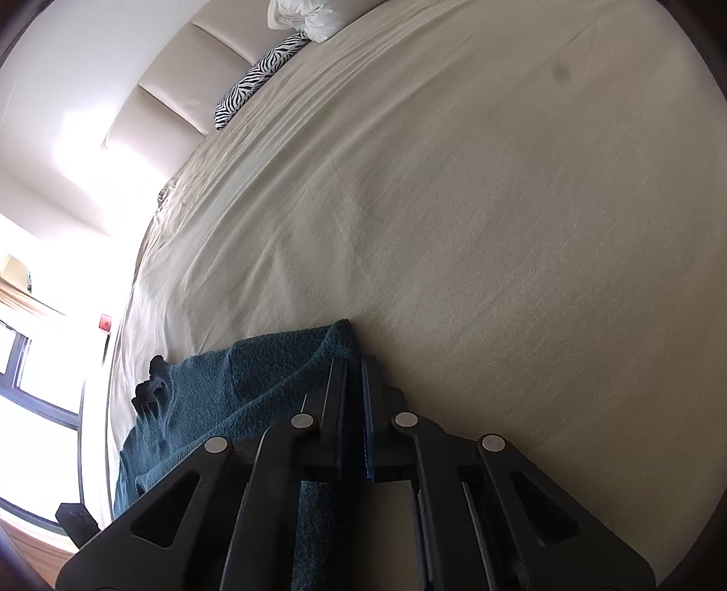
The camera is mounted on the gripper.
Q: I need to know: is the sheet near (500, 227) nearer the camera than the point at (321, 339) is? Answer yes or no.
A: Yes
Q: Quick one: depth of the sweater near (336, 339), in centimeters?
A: Depth: 12 centimeters.
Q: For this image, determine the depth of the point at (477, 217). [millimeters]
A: Its depth is about 96 millimeters.
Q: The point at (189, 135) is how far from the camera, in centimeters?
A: 119 centimeters.
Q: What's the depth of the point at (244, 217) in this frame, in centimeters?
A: Approximately 24 centimeters.
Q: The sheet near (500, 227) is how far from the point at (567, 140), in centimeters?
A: 5 centimeters
